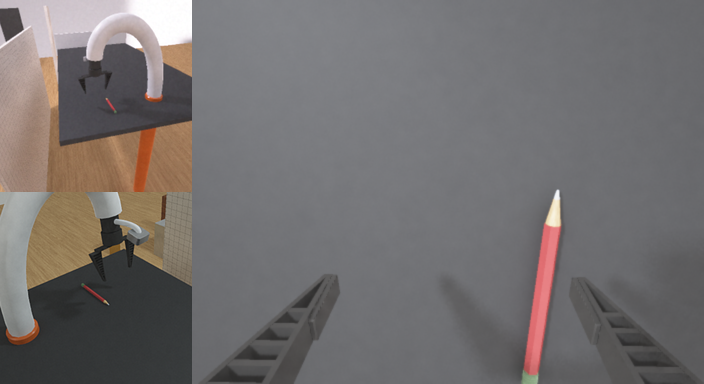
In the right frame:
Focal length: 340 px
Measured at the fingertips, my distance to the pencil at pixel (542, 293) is 10 cm.
